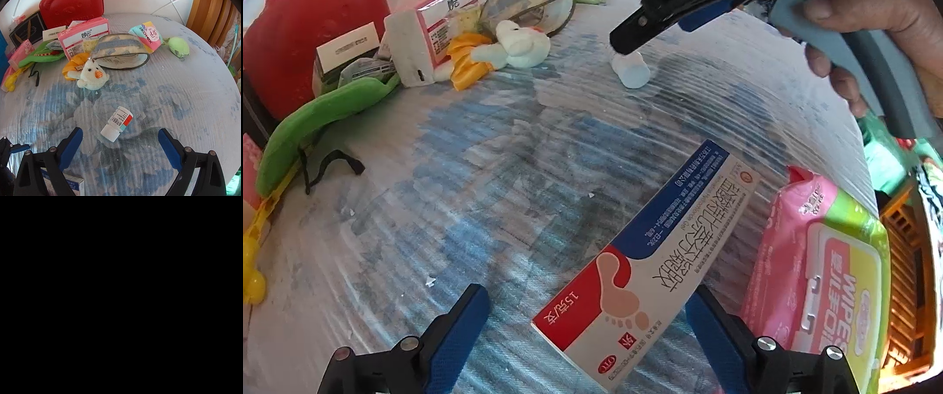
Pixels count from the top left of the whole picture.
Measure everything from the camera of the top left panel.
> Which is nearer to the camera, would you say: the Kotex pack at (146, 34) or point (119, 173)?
point (119, 173)
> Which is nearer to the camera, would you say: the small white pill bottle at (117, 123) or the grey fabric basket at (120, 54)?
the small white pill bottle
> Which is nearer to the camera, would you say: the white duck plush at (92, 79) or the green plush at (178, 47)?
the white duck plush
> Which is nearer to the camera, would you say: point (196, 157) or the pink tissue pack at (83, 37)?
point (196, 157)
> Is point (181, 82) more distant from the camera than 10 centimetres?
yep
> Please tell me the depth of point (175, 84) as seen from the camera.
19.4 centimetres
